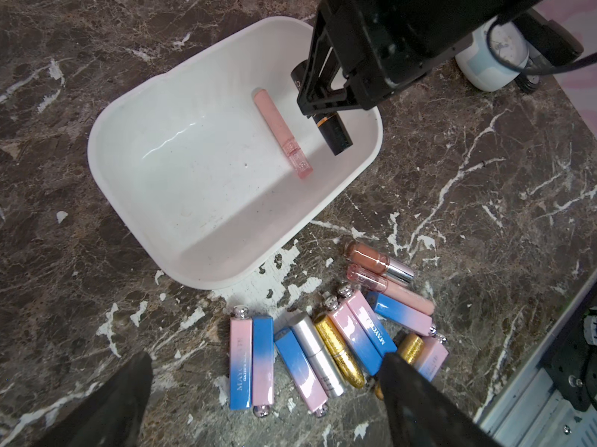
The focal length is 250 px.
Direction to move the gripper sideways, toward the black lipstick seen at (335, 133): right.
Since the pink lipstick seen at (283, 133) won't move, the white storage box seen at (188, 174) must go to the right in the image to meet it.
